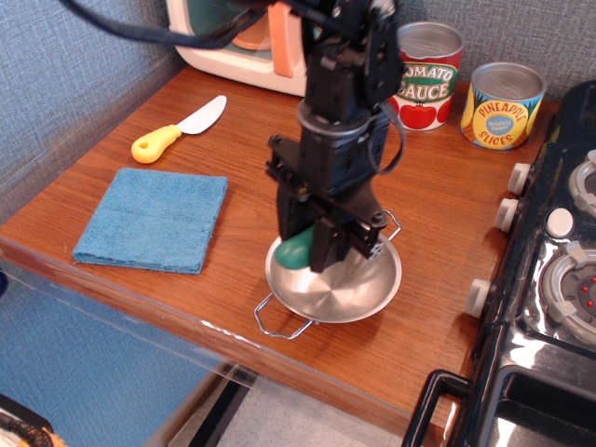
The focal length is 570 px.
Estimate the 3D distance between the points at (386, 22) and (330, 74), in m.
0.039
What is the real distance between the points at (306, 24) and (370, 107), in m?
0.053
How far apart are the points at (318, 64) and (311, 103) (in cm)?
2.3
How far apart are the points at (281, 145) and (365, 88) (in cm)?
9.0
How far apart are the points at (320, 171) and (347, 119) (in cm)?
3.8
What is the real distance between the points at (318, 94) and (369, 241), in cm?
9.0
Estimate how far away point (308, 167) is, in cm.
33.3
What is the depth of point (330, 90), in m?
0.293
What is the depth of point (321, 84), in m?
0.295
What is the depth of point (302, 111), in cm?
30.9
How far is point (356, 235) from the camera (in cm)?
33.3
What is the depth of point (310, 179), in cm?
33.7
